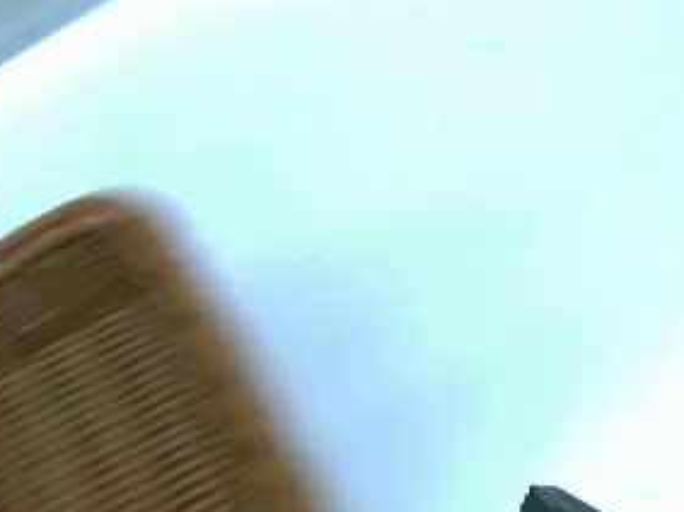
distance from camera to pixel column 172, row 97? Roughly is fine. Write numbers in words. eighteen inches
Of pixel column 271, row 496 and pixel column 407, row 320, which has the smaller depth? pixel column 271, row 496
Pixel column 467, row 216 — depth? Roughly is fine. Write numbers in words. fifteen inches
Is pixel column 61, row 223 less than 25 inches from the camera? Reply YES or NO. YES
